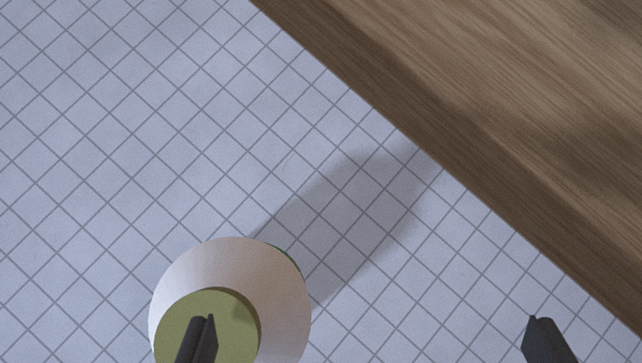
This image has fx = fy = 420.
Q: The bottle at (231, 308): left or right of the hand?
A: My answer: left.
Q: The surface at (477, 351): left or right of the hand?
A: My answer: right.
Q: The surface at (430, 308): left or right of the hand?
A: My answer: right.
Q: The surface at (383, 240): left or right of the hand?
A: My answer: right.
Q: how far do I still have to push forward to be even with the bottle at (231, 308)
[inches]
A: 0.5in from the fingertips.
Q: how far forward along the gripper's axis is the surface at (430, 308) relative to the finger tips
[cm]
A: It's 13.2cm.
